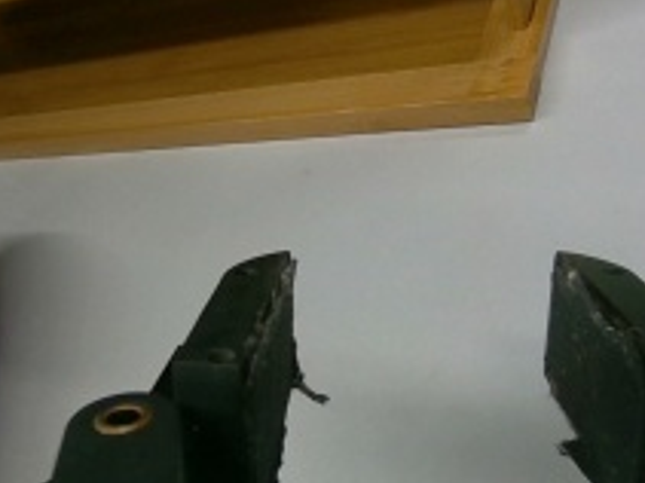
Check whether the distance from the camera to pixel x=90, y=227 is below 30 centimetres.
A) Yes B) No
A)
What is the depth value of pixel x=368, y=252?
A) 36 centimetres B) 132 centimetres C) 69 centimetres D) 19 centimetres
D)
If I'm looking through this camera, how far away is pixel x=148, y=356?
A) 12 centimetres B) 19 centimetres
B)
